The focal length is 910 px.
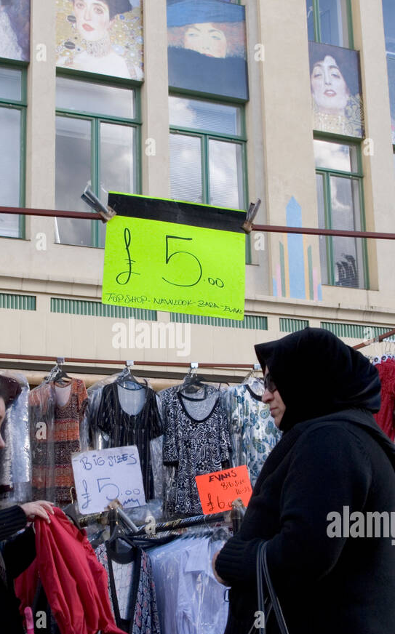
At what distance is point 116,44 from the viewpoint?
12.0 metres

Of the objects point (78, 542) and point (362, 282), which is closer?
point (78, 542)

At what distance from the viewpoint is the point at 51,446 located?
7.74 m

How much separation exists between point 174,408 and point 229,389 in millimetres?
590

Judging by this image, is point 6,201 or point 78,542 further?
point 6,201

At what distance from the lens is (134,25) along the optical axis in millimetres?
12239

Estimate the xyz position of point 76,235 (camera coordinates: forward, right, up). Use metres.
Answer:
(11.35, -1.51, 1.01)

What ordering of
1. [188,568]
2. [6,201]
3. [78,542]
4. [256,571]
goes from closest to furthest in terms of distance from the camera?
1. [256,571]
2. [78,542]
3. [188,568]
4. [6,201]

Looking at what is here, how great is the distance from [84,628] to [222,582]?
185 centimetres

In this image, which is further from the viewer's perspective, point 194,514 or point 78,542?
point 194,514

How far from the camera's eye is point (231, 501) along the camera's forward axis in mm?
6004

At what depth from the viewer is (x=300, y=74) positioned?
12.8 m

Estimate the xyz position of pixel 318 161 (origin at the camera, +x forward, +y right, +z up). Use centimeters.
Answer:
(1308, 170, 219)

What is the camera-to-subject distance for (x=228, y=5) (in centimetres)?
1293

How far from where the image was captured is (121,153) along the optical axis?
12.0 metres

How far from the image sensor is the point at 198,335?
11.2 m

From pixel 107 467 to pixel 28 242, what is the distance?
5337mm

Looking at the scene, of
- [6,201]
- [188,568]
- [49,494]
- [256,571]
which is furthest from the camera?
[6,201]

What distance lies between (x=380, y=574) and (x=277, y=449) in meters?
0.52

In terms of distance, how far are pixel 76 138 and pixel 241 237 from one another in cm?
595

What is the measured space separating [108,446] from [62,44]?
605 centimetres

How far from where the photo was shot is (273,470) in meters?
3.02

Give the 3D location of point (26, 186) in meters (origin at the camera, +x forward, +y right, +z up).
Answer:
(11.12, -2.09, 1.59)
